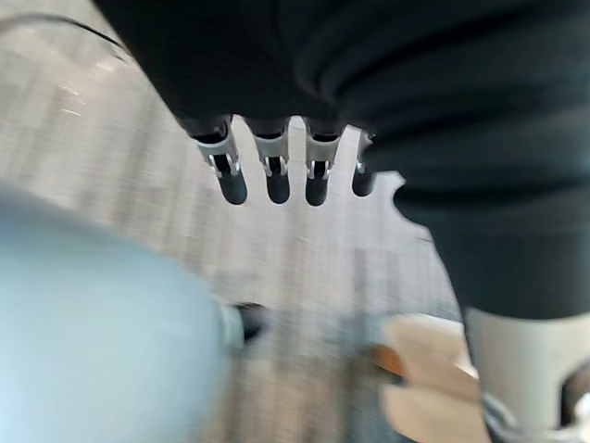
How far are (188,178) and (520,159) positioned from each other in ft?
2.046

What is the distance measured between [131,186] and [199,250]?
20.1 cm

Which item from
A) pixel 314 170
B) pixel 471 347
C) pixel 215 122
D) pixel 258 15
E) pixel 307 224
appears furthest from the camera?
pixel 307 224

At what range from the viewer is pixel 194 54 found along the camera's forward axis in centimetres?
6.8

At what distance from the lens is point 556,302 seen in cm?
6.1

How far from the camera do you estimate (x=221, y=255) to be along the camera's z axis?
0.558 meters

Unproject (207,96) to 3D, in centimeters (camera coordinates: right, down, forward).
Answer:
(-2.5, -3.5, 8.1)

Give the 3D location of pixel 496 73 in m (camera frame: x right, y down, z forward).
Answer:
(0.032, -0.024, 0.045)

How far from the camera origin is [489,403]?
0.278 ft

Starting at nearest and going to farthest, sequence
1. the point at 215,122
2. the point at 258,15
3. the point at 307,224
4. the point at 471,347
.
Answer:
the point at 258,15
the point at 471,347
the point at 215,122
the point at 307,224

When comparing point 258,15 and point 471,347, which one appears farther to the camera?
point 471,347

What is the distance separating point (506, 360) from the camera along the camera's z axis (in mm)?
74

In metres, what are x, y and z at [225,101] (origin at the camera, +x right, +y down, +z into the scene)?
(-0.020, -0.034, 0.082)

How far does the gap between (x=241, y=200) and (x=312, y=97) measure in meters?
0.106

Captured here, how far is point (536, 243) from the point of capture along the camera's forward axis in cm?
5.6

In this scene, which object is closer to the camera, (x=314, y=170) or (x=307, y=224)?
(x=314, y=170)

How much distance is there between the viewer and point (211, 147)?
0.130 meters

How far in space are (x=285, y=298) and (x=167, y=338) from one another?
1.163ft

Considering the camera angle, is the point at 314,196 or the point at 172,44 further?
the point at 314,196

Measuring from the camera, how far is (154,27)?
0.209 ft

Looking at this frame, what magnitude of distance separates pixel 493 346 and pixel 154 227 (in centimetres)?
59.4

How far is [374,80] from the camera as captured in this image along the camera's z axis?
2.20 inches
